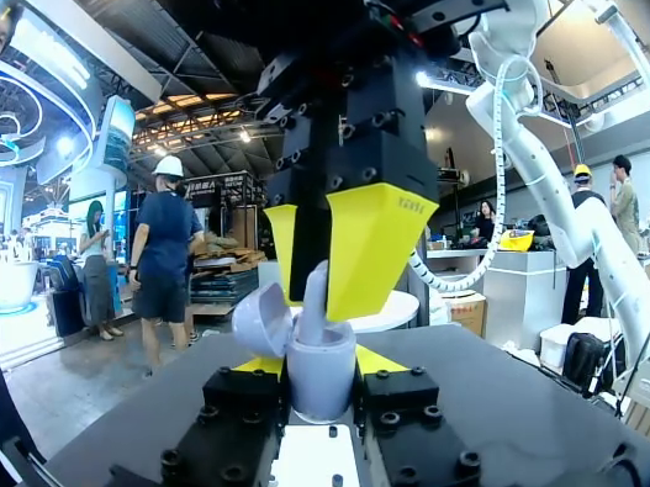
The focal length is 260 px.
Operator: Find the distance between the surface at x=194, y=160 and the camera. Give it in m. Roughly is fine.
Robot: 5.9m.
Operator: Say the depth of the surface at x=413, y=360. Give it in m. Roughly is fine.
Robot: 0.4m.
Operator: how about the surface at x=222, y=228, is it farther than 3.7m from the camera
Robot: Yes.
